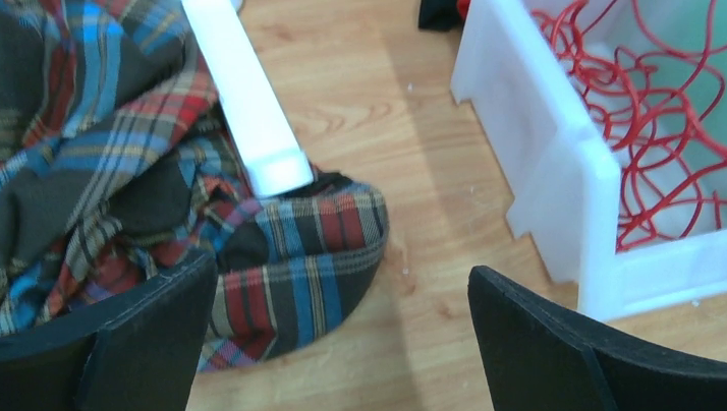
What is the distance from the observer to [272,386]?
18.7 cm

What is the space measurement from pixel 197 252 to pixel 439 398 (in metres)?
0.124

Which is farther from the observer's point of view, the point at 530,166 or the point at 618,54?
the point at 618,54

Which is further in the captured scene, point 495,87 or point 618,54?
point 618,54

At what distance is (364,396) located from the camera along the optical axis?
0.609 feet

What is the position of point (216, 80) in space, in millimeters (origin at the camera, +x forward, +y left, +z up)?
(239, 81, 68)

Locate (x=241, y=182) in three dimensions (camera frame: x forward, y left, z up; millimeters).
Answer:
(207, 58, 11)

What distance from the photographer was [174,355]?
0.370 feet

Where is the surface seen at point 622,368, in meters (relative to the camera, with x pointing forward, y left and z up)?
(0.069, -0.040, -0.025)

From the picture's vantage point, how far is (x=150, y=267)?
18.2 cm

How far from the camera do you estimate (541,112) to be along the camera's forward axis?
0.582ft

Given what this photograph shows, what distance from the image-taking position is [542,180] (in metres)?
0.188

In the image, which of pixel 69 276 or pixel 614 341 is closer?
pixel 614 341

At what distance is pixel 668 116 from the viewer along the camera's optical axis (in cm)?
24.2

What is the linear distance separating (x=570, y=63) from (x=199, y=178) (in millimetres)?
219

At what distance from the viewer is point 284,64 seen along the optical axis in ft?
0.919

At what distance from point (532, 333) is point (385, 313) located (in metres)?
0.108

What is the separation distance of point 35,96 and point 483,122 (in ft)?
0.731

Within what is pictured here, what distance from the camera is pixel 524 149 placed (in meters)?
0.211

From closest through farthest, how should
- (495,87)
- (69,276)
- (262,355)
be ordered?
(69,276)
(262,355)
(495,87)

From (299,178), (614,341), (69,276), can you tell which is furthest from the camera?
(299,178)

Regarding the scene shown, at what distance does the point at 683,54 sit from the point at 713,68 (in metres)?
0.017

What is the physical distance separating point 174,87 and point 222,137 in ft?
0.108
